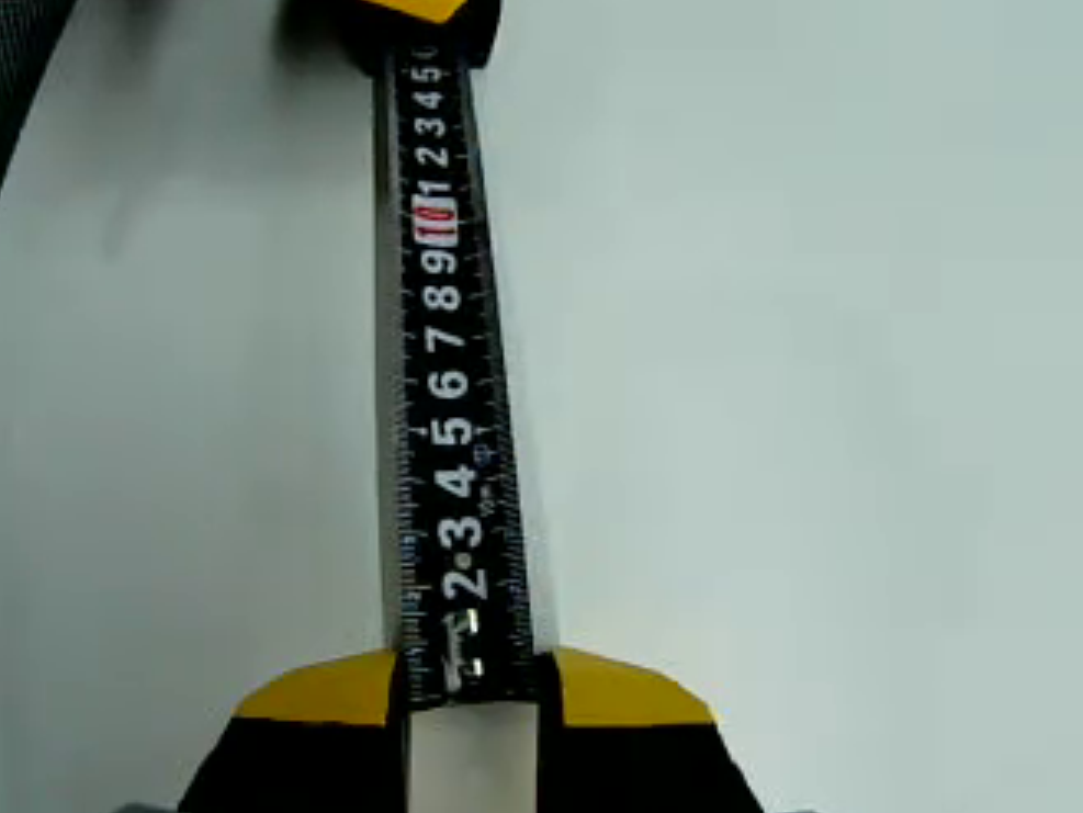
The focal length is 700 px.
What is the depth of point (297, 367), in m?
0.152
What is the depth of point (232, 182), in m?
0.174
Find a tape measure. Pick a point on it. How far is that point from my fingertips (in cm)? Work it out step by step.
Where the fingertips would meet: pixel (495, 624), depth ≈ 12.5 cm
Tape measure: pixel (462, 603), depth ≈ 11.1 cm
Ahead = object depth − fingertip depth = 11.1 − 12.5 = -1.4 cm
Right of the fingertips ≈ -0.6 cm
Down from the fingertips ≈ -1.1 cm
Total distance = √(ahead² + right² + down²) = √((-1.4)² + (-0.6)² + (-1.1)²) = 1.9 cm
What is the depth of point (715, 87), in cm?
18.6
